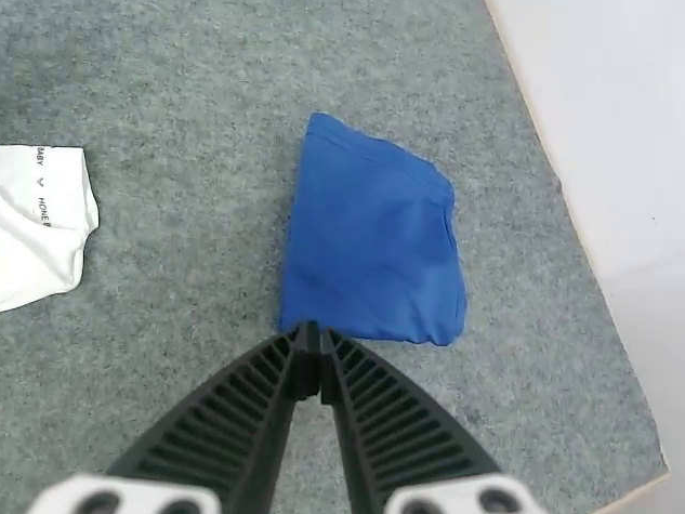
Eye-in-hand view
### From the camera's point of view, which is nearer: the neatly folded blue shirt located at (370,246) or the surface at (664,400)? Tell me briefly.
Pretty sure it's the neatly folded blue shirt located at (370,246).

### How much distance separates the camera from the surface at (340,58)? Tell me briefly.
Depth: 0.454 metres.

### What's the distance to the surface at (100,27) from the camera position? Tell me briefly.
Close to 0.374 metres.

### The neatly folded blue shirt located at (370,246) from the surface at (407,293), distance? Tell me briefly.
~0.046 metres

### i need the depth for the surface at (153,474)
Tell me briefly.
Close to 0.079 metres.

